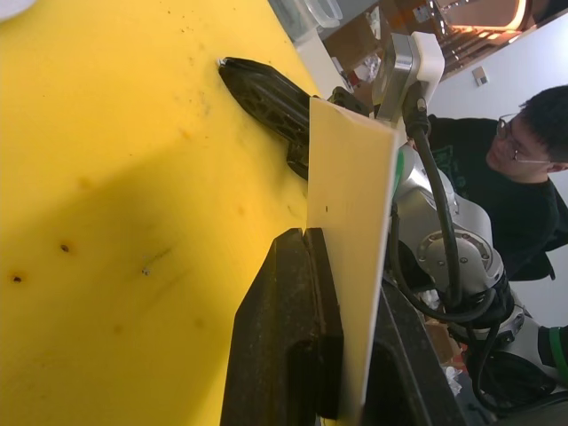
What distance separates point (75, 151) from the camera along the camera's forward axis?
0.117 metres

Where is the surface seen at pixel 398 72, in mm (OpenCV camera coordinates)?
(61, -77, 189)

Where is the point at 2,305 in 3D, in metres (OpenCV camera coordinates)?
(-0.070, 0.023, 0.086)

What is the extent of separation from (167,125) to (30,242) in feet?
0.275

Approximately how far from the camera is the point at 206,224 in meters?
0.158

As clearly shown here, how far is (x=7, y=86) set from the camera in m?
0.107

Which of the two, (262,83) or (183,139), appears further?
(262,83)

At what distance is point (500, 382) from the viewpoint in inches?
11.14

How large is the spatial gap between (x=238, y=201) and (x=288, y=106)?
80 millimetres

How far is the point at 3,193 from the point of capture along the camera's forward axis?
95 millimetres

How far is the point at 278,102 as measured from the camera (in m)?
0.223

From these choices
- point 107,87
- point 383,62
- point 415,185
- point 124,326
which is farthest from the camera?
point 415,185

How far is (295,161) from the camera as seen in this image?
9.80 inches

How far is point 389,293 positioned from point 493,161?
36.90 inches

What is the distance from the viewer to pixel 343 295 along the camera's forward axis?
6.1 centimetres

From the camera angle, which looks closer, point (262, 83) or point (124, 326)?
point (124, 326)

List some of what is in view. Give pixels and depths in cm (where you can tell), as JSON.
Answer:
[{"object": "person", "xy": [518, 177], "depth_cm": 85.0}, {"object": "pale panel", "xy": [351, 257]}]

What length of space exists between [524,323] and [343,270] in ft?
0.985
